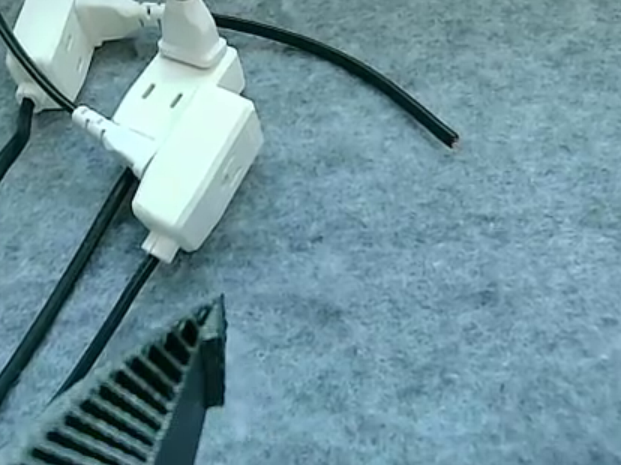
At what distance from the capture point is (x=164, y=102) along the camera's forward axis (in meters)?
0.23

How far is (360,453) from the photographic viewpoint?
0.591ft

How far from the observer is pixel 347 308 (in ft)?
0.67

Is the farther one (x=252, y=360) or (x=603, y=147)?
(x=603, y=147)

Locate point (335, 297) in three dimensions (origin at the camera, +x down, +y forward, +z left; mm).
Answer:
(20, 205, -7)

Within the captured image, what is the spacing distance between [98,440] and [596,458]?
0.438 ft

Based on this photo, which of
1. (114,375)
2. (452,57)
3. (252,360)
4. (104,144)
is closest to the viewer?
(114,375)

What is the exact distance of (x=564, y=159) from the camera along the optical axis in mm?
225

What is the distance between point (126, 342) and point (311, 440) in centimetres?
6.3

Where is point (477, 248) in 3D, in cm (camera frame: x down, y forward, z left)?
(0.5, 21.0, -5.0)

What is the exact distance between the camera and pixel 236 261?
0.21m

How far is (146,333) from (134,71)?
11.1 centimetres

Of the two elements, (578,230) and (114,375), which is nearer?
(114,375)

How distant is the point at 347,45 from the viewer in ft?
0.86

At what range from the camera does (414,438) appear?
0.595ft

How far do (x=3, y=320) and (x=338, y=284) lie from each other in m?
0.11

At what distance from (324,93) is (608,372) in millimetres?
130

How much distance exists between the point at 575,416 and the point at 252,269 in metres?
0.10

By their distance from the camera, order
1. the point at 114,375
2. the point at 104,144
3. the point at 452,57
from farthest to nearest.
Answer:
1. the point at 452,57
2. the point at 104,144
3. the point at 114,375

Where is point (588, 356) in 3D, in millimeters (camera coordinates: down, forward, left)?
(33, 190, -74)

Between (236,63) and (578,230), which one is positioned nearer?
(578,230)

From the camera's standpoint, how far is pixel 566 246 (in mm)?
208

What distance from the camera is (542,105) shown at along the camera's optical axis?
0.781ft
